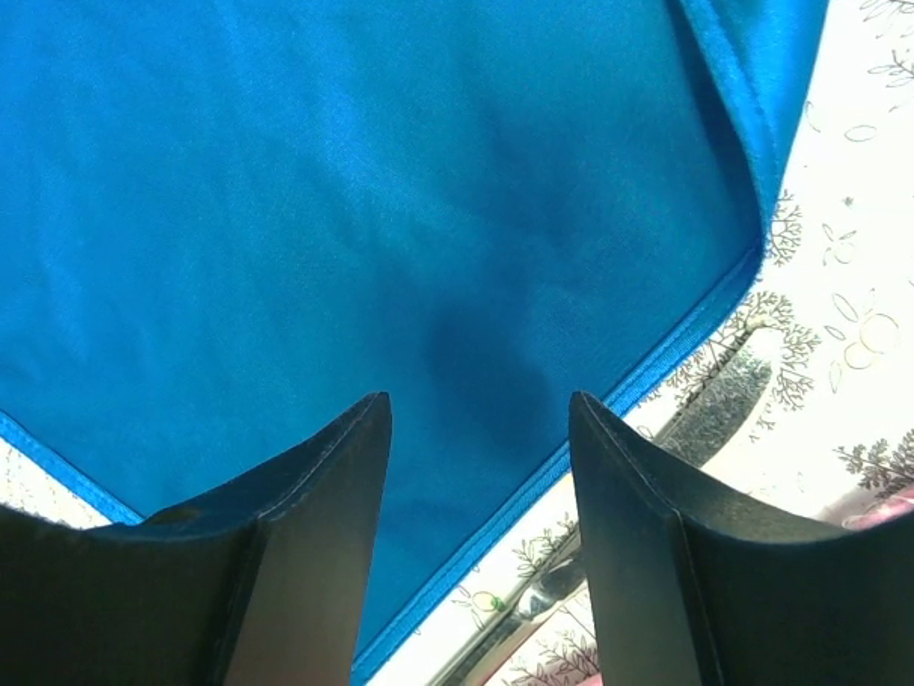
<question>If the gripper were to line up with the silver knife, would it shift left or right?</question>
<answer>Right.</answer>
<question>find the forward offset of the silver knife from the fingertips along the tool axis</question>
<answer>0.4 in.</answer>
